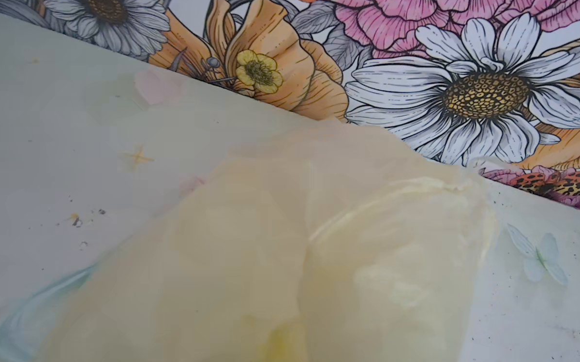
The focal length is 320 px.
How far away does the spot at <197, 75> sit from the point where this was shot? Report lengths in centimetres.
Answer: It's roughly 43.5 cm from the lens.
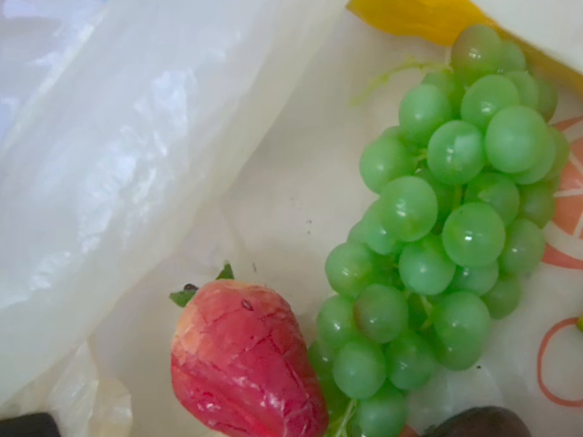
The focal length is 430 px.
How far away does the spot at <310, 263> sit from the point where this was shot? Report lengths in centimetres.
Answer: It's roughly 20.3 cm from the lens.
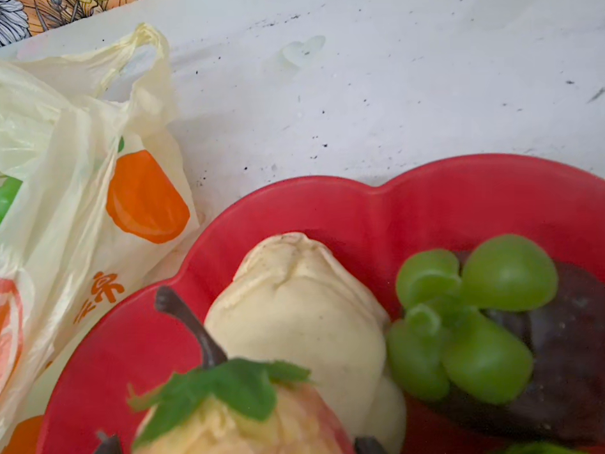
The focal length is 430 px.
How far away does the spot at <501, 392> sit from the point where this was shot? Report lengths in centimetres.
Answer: It's roughly 11.2 cm from the lens.
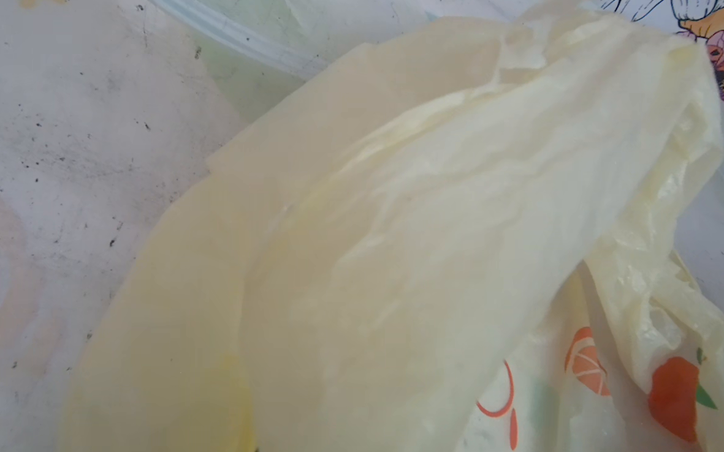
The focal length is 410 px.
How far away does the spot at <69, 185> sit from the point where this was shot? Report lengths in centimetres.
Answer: It's roughly 15.7 cm from the lens.
